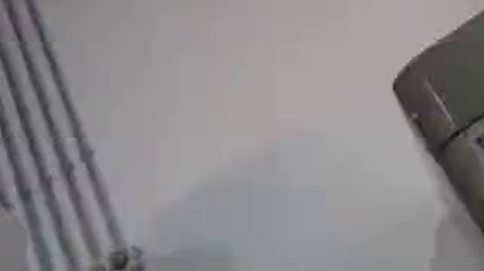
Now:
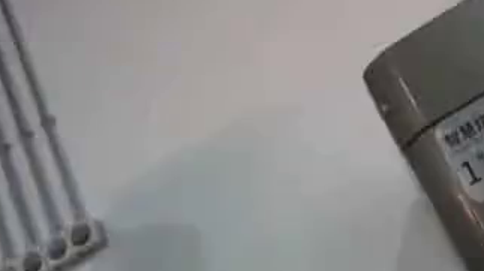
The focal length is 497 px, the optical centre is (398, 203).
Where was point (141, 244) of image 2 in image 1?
[177, 267]
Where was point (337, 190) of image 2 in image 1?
[366, 207]
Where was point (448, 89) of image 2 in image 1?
[477, 94]
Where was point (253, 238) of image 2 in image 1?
[285, 257]
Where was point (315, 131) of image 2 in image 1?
[342, 149]
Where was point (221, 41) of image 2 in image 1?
[247, 67]
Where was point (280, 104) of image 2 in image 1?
[307, 125]
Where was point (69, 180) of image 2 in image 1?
[107, 208]
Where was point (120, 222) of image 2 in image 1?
[158, 246]
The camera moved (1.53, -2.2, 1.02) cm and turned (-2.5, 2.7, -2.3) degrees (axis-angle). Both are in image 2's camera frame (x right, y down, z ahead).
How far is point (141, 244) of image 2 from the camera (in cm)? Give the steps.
Match in image 1: (177, 267)
Lens distortion: small
Without the rotation = (177, 267) rotated by (2.5, -2.7, 2.3) degrees = (147, 237)
Disparity in y = 237 − 244 = -7 px, too small to triangulate
Depth by eye ≈ 153.0 cm
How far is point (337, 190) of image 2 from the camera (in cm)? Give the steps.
Match in image 1: (366, 207)
Lens distortion: small
Without the rotation = (366, 207) rotated by (2.5, -2.7, 2.3) degrees = (343, 184)
Disparity in x = 343 − 337 = 6 px, too small to triangulate
Depth by eye ≈ 150.9 cm
